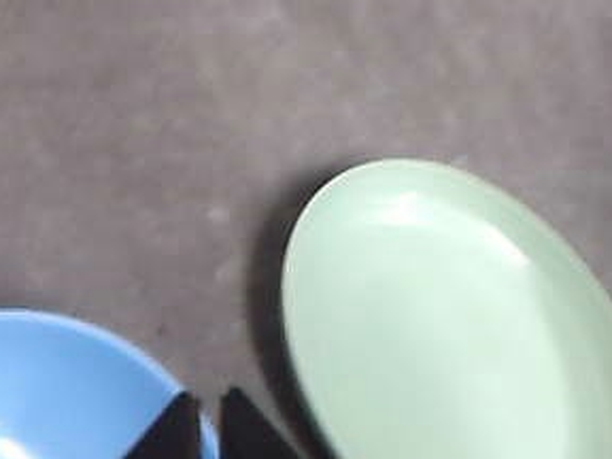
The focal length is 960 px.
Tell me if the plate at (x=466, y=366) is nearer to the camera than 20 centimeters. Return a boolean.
False
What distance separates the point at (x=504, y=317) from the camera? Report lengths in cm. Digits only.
49.5
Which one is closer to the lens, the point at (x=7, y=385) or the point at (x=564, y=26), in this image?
point at (x=7, y=385)
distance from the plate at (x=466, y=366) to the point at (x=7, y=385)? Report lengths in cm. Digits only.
22.8
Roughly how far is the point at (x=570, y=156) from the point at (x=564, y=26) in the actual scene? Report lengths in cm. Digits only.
12.5
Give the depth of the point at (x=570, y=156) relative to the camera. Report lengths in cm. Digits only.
60.7
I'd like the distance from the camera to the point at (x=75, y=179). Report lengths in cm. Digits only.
40.6
